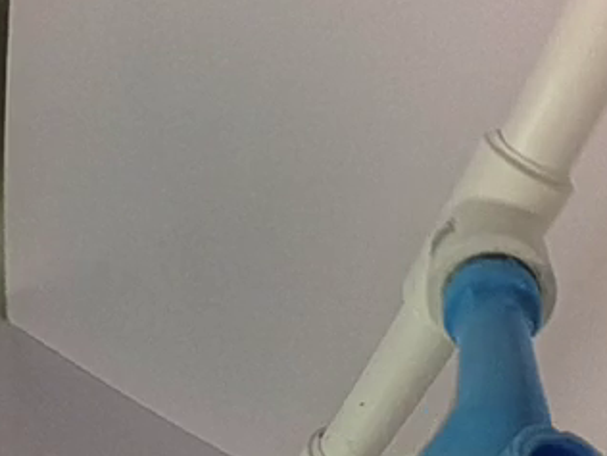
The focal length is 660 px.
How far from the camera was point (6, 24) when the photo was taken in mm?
734

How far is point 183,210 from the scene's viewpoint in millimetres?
749

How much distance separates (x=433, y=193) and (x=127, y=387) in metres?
0.640

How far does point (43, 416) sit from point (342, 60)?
73.5 cm

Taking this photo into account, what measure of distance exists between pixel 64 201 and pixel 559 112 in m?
0.760

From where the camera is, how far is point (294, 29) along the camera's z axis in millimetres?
573

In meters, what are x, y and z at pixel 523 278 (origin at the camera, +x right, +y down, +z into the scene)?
(0.058, 0.013, 0.167)

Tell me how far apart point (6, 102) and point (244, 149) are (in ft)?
1.137

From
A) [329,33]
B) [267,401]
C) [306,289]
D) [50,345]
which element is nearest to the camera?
[329,33]

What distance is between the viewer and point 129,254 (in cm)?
83.1

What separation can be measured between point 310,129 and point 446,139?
131 mm

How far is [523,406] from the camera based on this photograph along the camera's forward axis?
119 millimetres

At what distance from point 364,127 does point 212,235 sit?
242 millimetres

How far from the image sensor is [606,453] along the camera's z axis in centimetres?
68.4

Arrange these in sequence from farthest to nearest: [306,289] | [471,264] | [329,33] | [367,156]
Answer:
[306,289]
[367,156]
[329,33]
[471,264]

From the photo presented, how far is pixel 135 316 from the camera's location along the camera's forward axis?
0.898 m

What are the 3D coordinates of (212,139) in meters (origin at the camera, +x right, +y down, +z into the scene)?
(-0.094, -0.092, 0.679)

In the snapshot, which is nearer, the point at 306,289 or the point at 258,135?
the point at 258,135

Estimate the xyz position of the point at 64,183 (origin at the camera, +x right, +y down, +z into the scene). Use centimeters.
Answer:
(-30.6, -5.9, 81.3)

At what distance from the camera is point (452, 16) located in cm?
51.0

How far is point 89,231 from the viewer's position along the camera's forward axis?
841 millimetres

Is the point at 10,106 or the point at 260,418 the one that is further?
the point at 260,418

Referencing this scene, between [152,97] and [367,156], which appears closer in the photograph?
[367,156]
